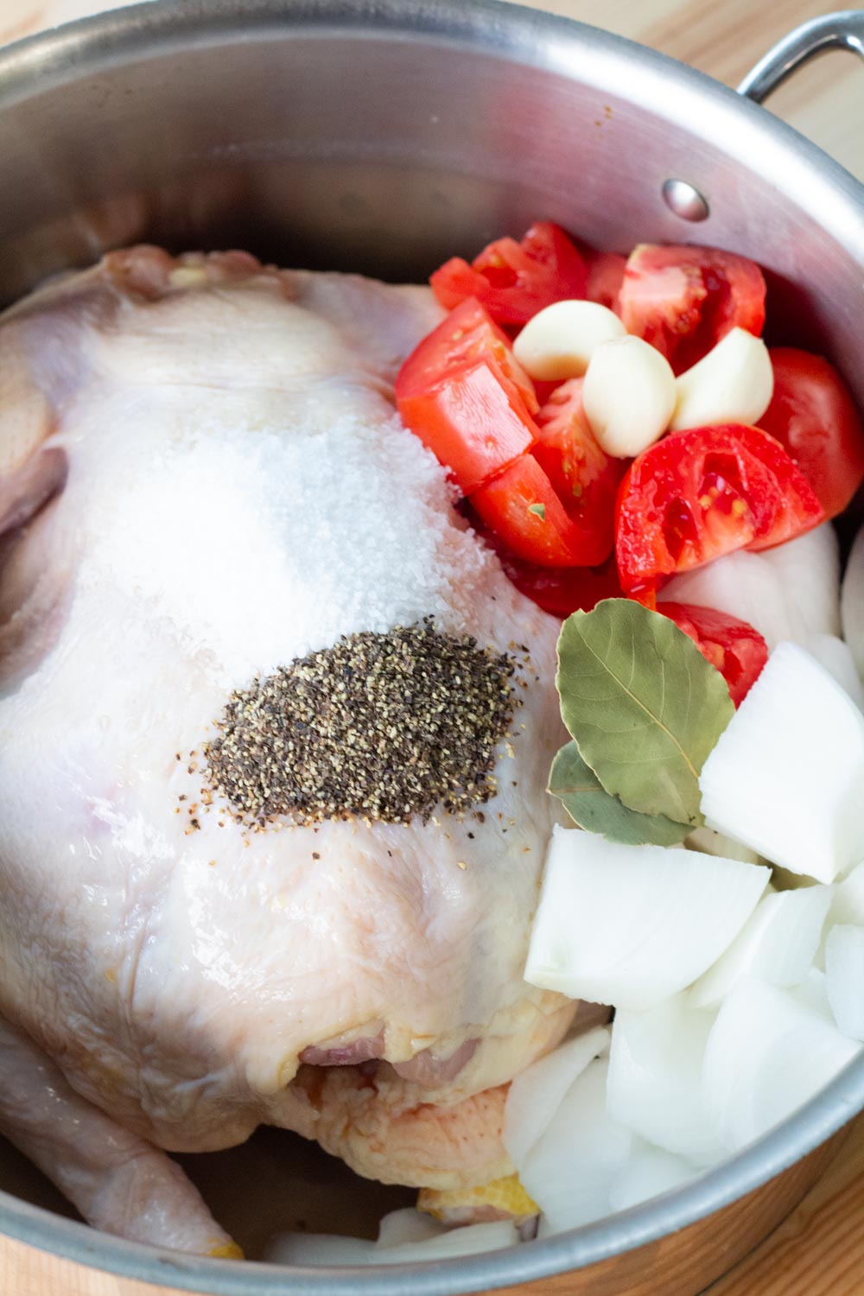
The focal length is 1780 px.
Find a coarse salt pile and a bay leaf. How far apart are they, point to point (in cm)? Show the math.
Coarse salt pile: pixel (271, 526), depth ≈ 41.9 cm
Bay leaf: pixel (641, 705), depth ≈ 39.8 cm
Offset across the image ≈ 9.4 cm
Depth offset = 41.9 − 39.8 = 2.1 cm
Distance = √(offset across the image² + depth offset²) = √(9.4² + 2.1²) = 9.6 cm
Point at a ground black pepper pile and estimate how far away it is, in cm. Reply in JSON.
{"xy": [367, 730], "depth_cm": 39.5}
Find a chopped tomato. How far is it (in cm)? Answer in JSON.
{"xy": [706, 502], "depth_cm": 44.9}
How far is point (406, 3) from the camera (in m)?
0.455
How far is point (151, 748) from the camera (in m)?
0.408
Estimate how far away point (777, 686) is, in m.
0.411
